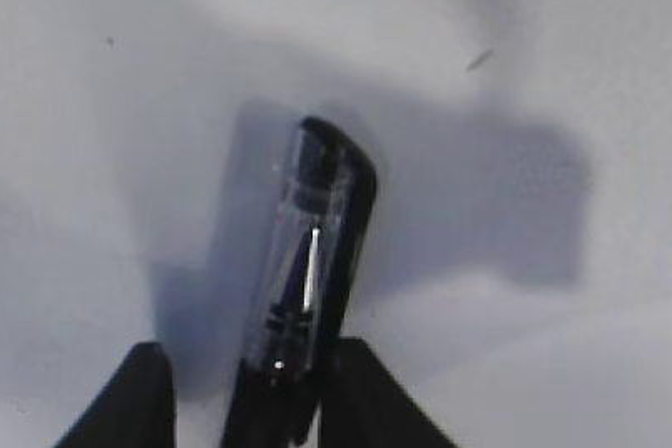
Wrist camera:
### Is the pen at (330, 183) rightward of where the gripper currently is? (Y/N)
Y.

